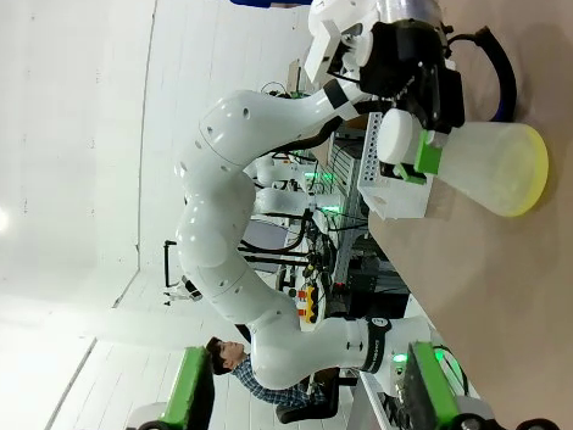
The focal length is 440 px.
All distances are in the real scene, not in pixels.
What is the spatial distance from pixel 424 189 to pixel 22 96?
428.1 cm

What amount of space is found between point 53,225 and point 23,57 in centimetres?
176.2

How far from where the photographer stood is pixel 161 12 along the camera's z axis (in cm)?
380.2

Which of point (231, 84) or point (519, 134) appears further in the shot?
point (231, 84)

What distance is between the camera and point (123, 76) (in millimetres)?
3900

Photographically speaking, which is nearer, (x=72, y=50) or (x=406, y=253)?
(x=406, y=253)

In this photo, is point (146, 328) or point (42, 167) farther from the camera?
point (42, 167)

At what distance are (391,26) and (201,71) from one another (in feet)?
12.915

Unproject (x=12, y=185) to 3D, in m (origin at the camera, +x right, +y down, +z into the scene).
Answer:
(-2.825, -0.340, 3.941)

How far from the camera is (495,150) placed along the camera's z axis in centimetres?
41.9

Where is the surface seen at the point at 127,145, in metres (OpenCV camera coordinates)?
(-1.567, -0.698, 4.126)

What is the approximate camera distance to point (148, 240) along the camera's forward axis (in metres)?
4.473

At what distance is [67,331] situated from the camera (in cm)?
330.9

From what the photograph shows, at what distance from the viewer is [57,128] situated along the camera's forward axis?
12.795 feet

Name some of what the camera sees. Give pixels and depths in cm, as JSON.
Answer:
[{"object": "flask", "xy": [491, 167], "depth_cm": 42.2}]

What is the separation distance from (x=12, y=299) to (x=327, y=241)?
3174mm

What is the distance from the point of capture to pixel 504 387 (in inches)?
16.89

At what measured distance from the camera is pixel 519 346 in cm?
41.6
